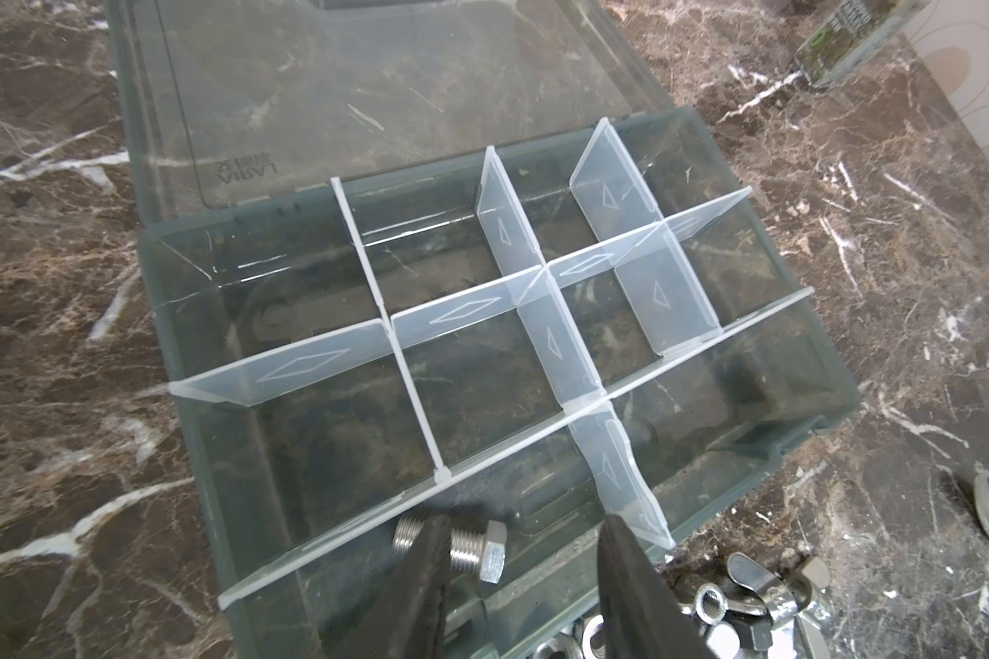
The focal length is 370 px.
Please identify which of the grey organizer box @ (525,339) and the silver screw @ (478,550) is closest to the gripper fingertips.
the silver screw

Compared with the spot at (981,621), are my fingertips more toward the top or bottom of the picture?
top

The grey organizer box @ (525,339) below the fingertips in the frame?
no

